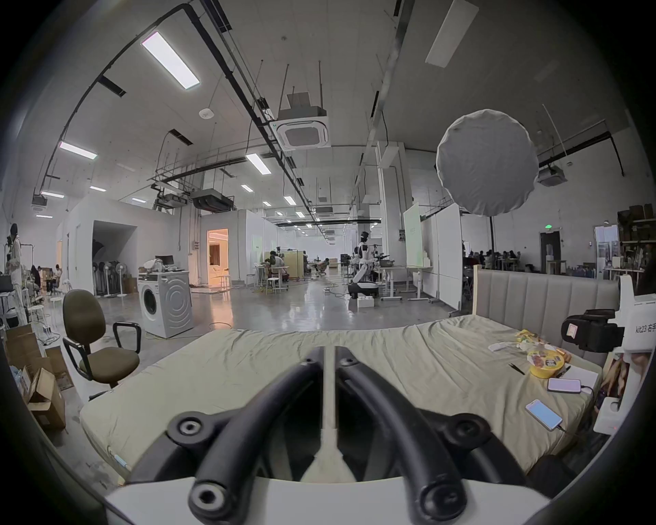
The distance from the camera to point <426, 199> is 284.2 in.
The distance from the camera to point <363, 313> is 130.8 in.
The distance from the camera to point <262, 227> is 318.7 in.
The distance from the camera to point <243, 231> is 277.7 in.
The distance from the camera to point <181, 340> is 72.2 in.
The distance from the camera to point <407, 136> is 219.2 in.
